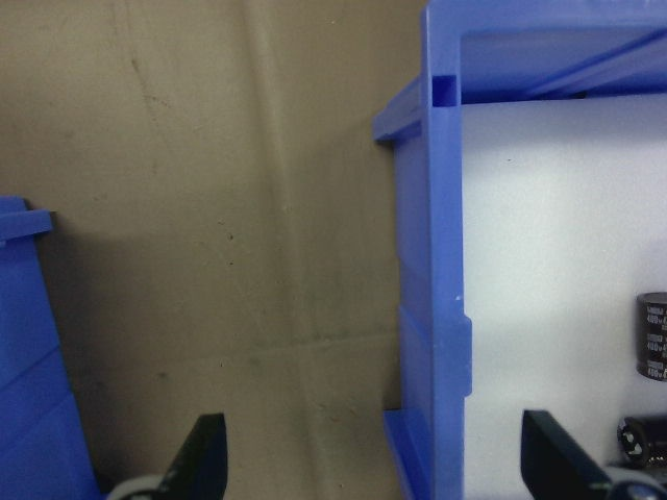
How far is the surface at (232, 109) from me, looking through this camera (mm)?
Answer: 290 millimetres
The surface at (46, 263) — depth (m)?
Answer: 0.296 metres
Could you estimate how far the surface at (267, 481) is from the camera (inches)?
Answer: 12.8 inches
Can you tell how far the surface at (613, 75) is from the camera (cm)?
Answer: 23.0 centimetres
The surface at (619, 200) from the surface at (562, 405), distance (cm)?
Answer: 13.4 centimetres
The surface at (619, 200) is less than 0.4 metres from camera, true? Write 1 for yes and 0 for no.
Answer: 1
